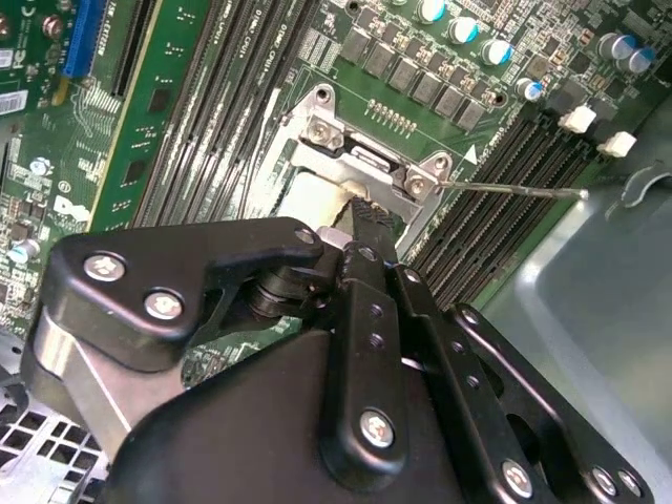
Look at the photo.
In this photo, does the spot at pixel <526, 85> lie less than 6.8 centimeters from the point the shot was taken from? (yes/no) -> no
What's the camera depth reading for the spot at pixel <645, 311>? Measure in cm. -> 13.7
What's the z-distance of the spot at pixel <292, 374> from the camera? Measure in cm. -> 7.2
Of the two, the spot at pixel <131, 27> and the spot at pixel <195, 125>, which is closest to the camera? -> spot at pixel <131, 27>
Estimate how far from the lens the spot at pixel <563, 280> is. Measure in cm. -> 17.6
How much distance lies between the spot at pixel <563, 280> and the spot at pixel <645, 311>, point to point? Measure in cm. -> 4.0
